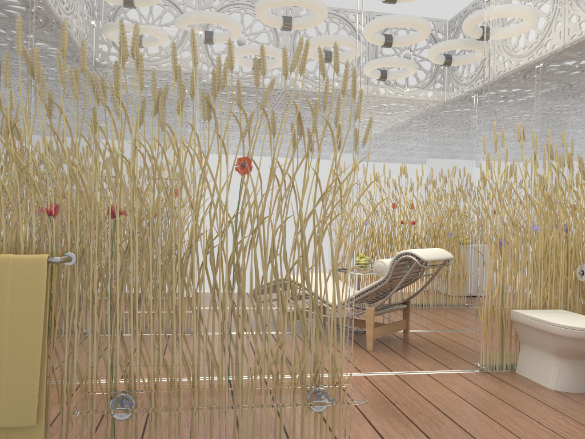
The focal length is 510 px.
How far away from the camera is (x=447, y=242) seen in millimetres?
6105

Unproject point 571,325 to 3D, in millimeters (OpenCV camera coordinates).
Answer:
(1645, 626, 2992)

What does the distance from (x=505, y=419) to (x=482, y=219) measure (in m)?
1.39

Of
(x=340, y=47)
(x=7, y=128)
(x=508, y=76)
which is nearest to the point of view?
(x=7, y=128)

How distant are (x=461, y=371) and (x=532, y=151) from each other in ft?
5.26

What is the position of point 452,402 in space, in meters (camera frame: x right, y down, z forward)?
(0.91, 1.04, 2.87)

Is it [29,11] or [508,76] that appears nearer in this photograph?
[29,11]

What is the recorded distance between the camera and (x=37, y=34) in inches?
70.5

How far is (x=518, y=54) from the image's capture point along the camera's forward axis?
3504mm

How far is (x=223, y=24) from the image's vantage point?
1.90 m

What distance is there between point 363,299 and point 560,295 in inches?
58.3

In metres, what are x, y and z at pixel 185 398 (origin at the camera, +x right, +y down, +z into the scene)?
(-0.36, 0.61, 1.73)

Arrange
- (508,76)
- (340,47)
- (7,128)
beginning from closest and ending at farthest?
(7,128)
(340,47)
(508,76)

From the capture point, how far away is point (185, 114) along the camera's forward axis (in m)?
1.88

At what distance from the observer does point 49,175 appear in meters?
1.80

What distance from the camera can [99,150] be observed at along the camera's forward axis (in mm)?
1827

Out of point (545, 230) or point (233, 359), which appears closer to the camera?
point (233, 359)

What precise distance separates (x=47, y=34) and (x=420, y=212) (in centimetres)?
491

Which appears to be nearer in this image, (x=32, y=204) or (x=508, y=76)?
(x=32, y=204)

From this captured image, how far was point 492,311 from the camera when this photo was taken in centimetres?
348

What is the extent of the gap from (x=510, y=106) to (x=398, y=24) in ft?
6.70

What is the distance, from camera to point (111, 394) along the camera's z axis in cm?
175

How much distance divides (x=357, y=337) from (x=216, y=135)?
9.77 ft
